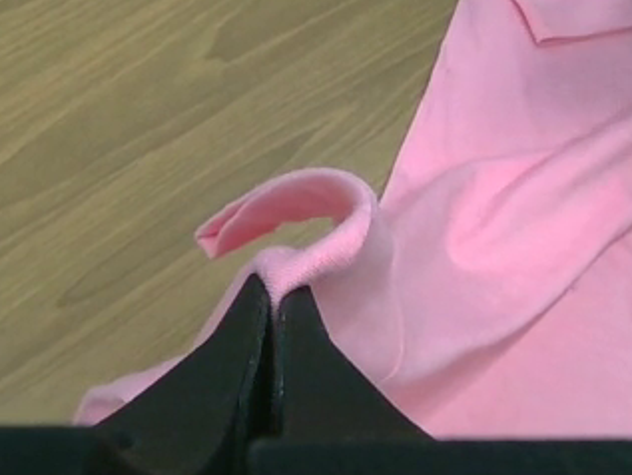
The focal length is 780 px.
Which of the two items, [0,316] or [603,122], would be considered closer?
[0,316]

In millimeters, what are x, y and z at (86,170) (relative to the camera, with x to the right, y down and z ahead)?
(-115, -34, 390)

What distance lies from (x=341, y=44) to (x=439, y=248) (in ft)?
0.438

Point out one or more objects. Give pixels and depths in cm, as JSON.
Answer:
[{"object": "t-shirt", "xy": [625, 246], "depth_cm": 41.1}]

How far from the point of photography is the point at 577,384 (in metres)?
0.377

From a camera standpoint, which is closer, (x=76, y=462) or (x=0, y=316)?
(x=76, y=462)

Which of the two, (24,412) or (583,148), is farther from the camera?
(583,148)

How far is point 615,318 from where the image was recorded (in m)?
0.393

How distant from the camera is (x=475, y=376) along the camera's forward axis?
37.2 centimetres

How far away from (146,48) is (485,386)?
25.0 centimetres

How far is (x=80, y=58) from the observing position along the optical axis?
0.416 m

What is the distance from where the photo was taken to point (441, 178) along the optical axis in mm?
410

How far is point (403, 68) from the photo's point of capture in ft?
1.439

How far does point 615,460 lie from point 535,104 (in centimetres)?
42.9

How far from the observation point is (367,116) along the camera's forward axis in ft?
1.389

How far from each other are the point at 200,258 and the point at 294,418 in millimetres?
303

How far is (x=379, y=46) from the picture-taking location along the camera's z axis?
0.443m

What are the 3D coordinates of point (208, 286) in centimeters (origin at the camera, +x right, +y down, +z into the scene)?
(-5.1, 2.3, 37.4)
